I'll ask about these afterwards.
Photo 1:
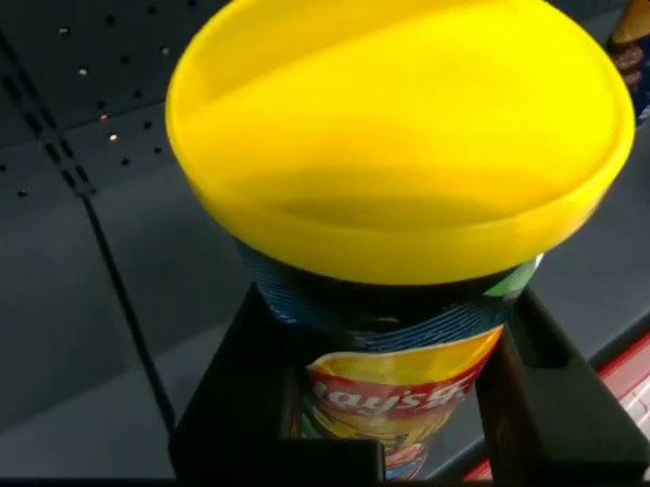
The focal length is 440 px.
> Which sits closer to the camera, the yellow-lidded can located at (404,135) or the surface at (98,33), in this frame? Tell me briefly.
Pretty sure it's the yellow-lidded can located at (404,135).
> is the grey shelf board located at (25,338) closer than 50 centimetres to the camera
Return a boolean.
true
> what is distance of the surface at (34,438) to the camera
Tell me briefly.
Depth: 24.5 centimetres.
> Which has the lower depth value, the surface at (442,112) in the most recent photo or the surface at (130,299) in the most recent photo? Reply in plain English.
Going with the surface at (442,112) in the most recent photo.
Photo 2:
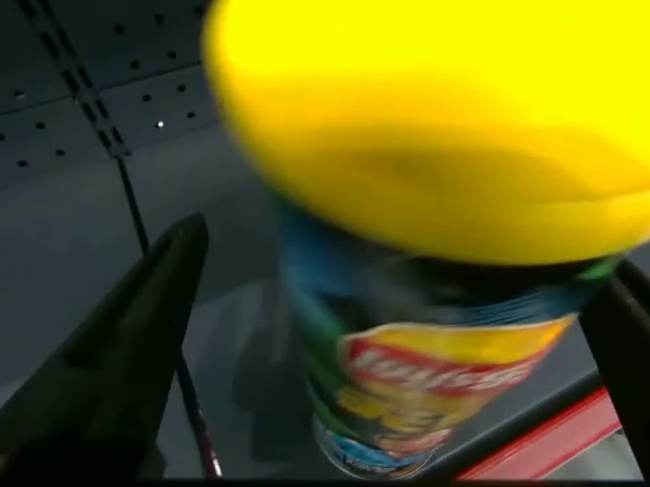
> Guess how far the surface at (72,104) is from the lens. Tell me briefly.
Depth: 32.6 centimetres.
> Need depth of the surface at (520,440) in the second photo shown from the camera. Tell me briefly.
That's 22.4 centimetres.
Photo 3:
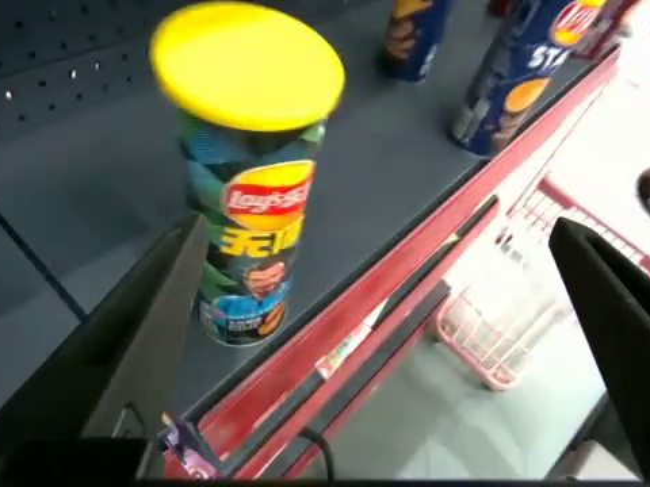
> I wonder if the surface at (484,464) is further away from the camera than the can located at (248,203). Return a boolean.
true
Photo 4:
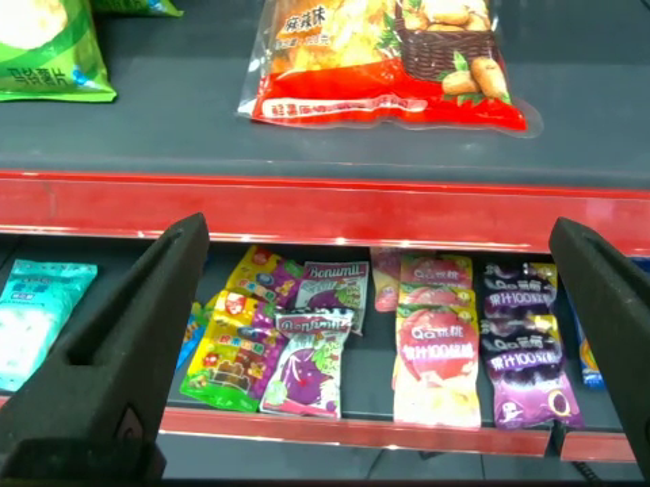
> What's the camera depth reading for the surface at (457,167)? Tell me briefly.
Close to 26.1 centimetres.
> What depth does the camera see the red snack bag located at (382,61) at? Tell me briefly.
Approximately 27.4 centimetres.
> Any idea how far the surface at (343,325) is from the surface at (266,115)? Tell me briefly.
I'd say 39.1 centimetres.
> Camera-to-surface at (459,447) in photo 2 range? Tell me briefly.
It's about 22.2 centimetres away.
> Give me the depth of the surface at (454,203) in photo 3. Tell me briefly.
44.6 centimetres, roughly.
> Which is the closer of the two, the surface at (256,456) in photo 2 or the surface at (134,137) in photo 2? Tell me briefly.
The surface at (256,456) in photo 2 is nearer the lens.
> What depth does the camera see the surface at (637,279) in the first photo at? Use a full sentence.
The camera is 30.0 centimetres from the surface at (637,279) in the first photo.
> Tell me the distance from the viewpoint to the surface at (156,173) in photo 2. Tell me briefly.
That's 35.0 centimetres.
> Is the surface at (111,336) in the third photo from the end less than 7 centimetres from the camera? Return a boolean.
false
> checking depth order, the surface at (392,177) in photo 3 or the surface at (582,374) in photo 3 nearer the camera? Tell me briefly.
the surface at (392,177) in photo 3
